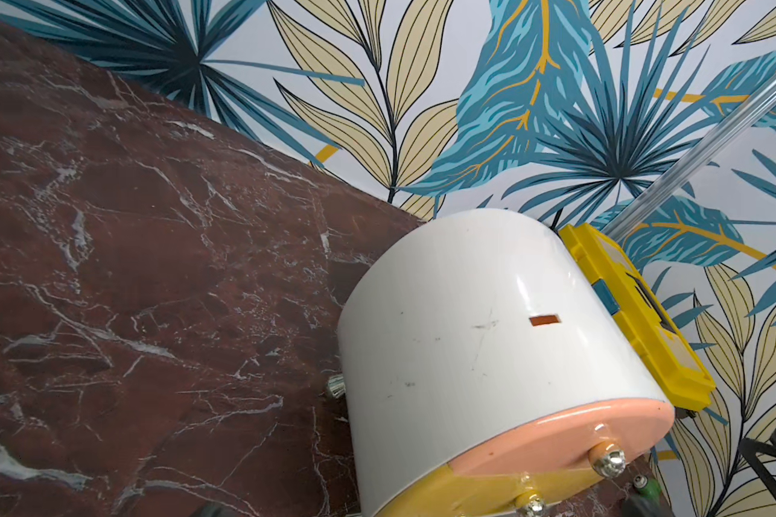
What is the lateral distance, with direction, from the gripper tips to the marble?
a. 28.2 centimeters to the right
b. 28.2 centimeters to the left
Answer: b
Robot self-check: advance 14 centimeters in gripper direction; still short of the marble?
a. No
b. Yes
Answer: b
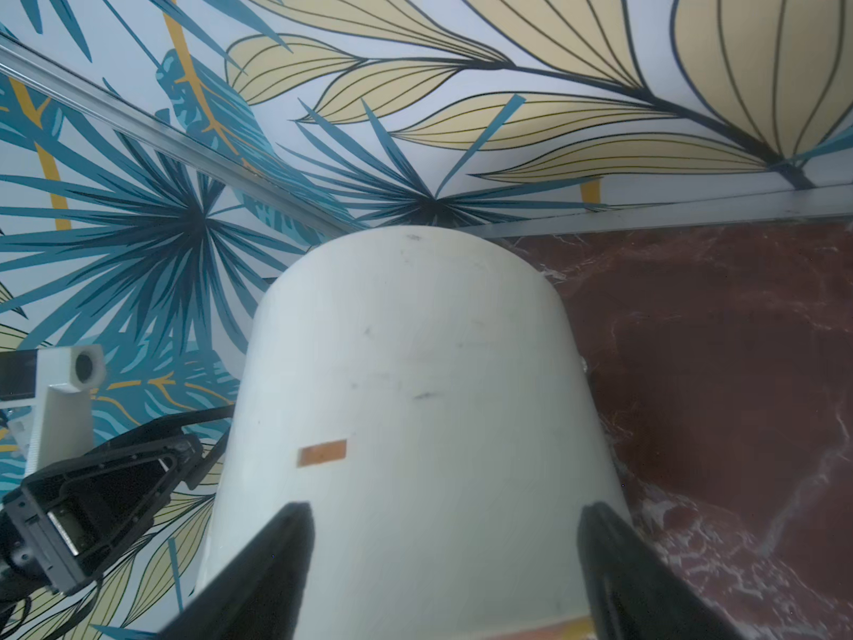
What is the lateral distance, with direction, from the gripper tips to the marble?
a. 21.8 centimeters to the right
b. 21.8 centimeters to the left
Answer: a
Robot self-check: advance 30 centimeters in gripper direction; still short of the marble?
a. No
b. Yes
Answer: a
